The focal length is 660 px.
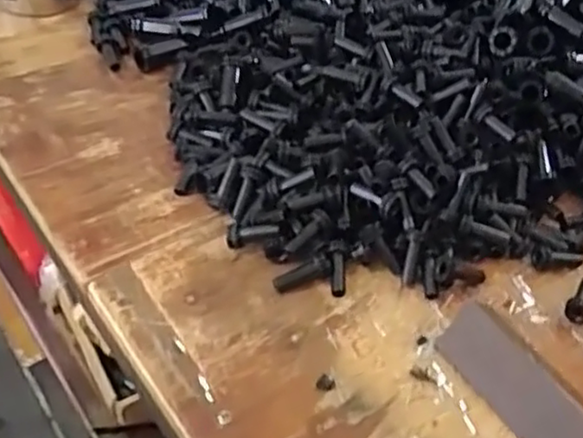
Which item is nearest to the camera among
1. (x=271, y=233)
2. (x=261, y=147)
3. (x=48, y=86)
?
(x=271, y=233)

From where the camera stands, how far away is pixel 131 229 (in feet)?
1.61

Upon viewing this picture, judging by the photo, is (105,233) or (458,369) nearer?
(458,369)

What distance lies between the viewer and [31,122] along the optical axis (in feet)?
1.83

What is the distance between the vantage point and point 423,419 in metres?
0.40

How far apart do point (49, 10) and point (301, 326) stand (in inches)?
17.00

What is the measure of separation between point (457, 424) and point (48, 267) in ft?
2.70

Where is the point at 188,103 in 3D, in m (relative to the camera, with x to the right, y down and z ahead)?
(-0.085, -0.098, 0.566)

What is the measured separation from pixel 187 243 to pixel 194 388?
11.0cm

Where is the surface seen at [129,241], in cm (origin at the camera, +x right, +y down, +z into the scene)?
(-11.0, 1.4, 48.5)

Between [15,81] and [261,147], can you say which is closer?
[261,147]

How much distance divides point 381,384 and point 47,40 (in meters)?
0.45

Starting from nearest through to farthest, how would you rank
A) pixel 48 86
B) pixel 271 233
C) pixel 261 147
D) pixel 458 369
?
pixel 458 369 < pixel 271 233 < pixel 261 147 < pixel 48 86

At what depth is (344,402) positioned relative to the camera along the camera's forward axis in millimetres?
410

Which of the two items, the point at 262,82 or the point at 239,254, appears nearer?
the point at 239,254

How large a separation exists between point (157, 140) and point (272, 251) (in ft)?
0.50

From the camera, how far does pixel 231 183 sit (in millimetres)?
502

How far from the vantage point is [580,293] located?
0.45m

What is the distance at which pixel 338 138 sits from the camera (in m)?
0.50

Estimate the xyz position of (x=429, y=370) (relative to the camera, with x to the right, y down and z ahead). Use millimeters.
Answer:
(87, 95, 421)

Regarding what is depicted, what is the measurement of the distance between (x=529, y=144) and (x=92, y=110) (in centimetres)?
36.1

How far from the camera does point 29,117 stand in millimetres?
564

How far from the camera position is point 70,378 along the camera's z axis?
3.517 feet
